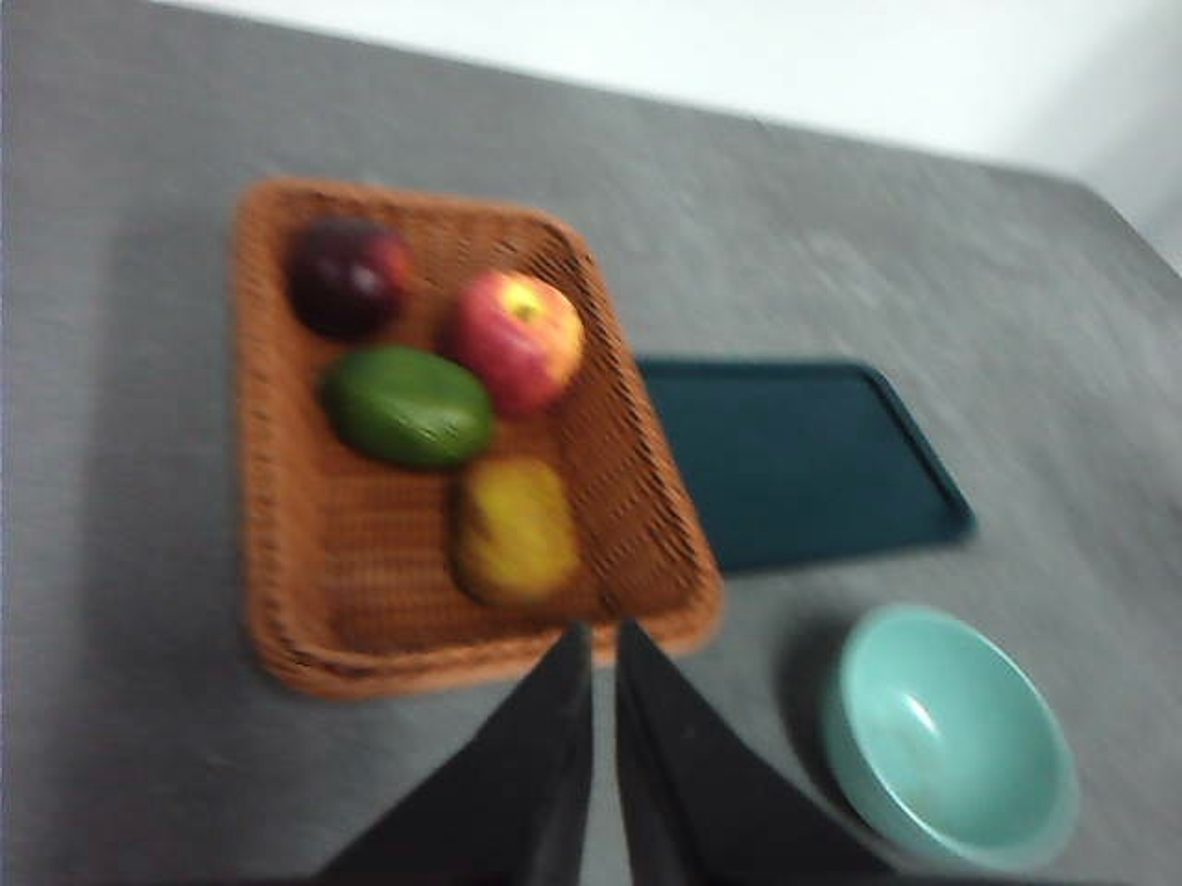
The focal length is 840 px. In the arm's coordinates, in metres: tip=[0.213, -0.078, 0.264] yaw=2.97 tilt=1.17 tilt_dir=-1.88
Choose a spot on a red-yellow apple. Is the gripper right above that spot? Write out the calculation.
Red-yellow apple: at (516, 335)
Where the gripper would land: below the picture
Offset right in the picture ≈ 0.003 m
Offset up in the picture ≈ 0.269 m
Picture right, in the arm's axes = (cos(yaw), sin(yaw)) = (cos(2.97), sin(2.97)) = (-0.985, 0.171)
Picture up, in the arm's axes = (-sin(yaw), cos(yaw)) = (-0.171, -0.985)
Move = offset right × picture right + offset up × picture up = 0.003 × (-0.985, 0.171) + 0.269 × (-0.171, -0.985) = (-0.049, -0.264) m
Goal = tip + move = (0.213, -0.078) + (-0.049, -0.264) = (0.164, -0.342) m
Distance to move = √((-0.049)² + (-0.264)²) = 0.269 m
Lined up (within 0.02 m)? 0.269 ≥ 0.02, so no
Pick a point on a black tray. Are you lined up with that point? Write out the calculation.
Black tray: at (796, 462)
Where the gripper would land: below the picture
Offset right in the picture ≈ 0.204 m
Offset up in the picture ≈ 0.309 m
Picture right, in the arm's axes = (cos(yaw), sin(yaw)) = (cos(2.97), sin(2.97)) = (-0.985, 0.171)
Picture up, in the arm's axes = (-sin(yaw), cos(yaw)) = (-0.171, -0.985)
Move = offset right × picture right + offset up × picture up = 0.204 × (-0.985, 0.171) + 0.309 × (-0.171, -0.985) = (-0.254, -0.269) m
Goal = tip + move = (0.213, -0.078) + (-0.254, -0.269) = (-0.041, -0.347) m
Distance to move = √((-0.254)² + (-0.269)²) = 0.370 m
Lined up (within 0.02 m)? 0.370 ≥ 0.02, so no
